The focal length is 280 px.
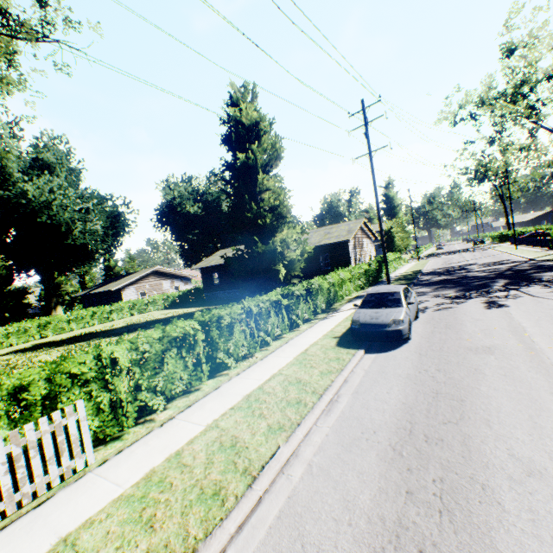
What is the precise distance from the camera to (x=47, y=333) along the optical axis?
25.6 meters

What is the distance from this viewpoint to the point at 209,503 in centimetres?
392

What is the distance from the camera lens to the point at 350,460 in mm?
4453

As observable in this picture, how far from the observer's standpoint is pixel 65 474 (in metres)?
5.00

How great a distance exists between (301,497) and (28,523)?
160 inches

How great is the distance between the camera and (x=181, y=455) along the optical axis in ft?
16.7

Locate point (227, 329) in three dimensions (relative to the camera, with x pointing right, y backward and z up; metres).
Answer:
(-1.60, -9.07, -1.74)

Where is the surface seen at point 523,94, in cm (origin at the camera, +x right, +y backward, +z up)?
(2251, -2523, 1660)

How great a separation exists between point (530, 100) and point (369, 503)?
128 ft

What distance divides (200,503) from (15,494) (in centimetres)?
319

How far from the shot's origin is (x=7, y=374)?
16.6ft

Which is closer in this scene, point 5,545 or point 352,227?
point 5,545

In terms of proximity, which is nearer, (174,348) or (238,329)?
(174,348)

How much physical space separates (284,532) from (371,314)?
24.2ft

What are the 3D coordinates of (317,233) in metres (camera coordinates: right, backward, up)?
(4.52, -30.45, 4.71)

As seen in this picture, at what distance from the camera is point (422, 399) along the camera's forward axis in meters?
5.81

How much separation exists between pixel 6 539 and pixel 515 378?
9.38 m

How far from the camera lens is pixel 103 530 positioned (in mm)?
3760

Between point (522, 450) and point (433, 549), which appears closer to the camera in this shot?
point (433, 549)

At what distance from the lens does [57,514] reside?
4172mm

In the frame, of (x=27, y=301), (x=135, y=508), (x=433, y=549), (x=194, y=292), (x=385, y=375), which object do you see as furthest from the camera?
(x=27, y=301)

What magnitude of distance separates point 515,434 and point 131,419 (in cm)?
746

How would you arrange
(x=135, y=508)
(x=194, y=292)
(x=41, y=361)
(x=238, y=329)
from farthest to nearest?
(x=194, y=292)
(x=238, y=329)
(x=41, y=361)
(x=135, y=508)
